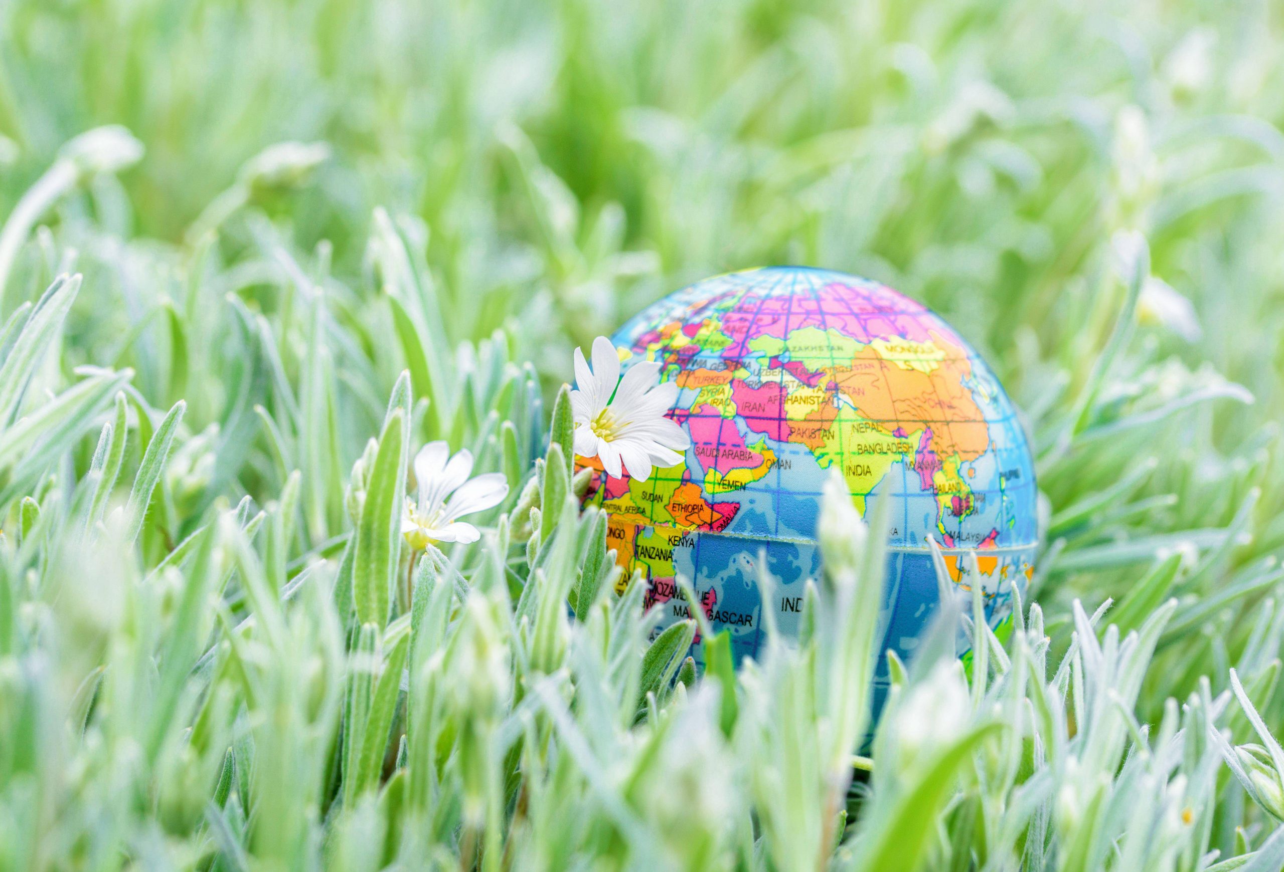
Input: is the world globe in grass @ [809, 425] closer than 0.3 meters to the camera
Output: yes
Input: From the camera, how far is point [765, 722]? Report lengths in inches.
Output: I'd estimate 6.4 inches.
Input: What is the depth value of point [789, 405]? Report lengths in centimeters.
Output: Approximately 20.4 centimeters.
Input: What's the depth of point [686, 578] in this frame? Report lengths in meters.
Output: It's about 0.201 meters away.
